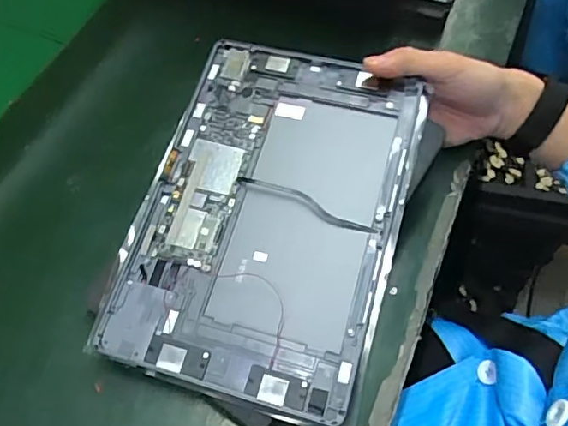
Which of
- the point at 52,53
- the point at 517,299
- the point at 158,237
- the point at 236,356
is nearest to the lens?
the point at 236,356

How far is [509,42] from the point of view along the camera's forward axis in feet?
1.683

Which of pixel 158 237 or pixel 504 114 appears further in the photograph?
pixel 504 114

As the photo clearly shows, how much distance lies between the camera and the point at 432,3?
0.505m

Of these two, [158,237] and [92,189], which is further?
[92,189]

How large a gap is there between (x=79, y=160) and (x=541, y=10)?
2.305ft

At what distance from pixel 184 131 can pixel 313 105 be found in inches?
4.00

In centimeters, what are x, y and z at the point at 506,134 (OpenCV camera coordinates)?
(18.3, -6.5, 43.7)

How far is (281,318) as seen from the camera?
0.343m

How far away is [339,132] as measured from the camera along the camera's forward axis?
393mm

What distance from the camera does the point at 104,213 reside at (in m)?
0.425

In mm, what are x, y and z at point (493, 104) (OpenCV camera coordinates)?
(164, -85, 417)

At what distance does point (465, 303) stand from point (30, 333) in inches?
33.20

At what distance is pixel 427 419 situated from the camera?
432mm

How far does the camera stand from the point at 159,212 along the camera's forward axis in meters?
0.377

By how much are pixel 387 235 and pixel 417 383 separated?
169 mm

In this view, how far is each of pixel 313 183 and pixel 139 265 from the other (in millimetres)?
134

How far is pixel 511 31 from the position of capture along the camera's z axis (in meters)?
0.515

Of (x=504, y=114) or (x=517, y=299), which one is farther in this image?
(x=517, y=299)

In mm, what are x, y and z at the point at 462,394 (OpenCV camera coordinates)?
(152, 155, 451)

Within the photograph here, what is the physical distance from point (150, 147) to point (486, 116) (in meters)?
0.290

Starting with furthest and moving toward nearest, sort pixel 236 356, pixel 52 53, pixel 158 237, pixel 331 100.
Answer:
pixel 52 53 > pixel 331 100 > pixel 158 237 > pixel 236 356

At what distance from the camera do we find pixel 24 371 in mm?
367
